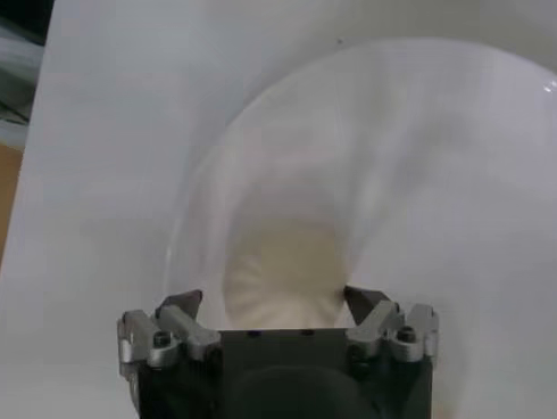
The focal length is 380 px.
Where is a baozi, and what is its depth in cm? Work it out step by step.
Pixel: (282, 273)
Endpoints: (224, 276), (346, 276)
Size in the image = 346 - 224 = 122 px
Physical size ~ 8.1 cm
Distance from the camera = focal length * physical size / size in the image = 380 * 8.1 / 122 = 25.2 cm
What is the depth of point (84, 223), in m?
0.26
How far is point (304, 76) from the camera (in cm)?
23.0
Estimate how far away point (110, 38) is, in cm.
26.2
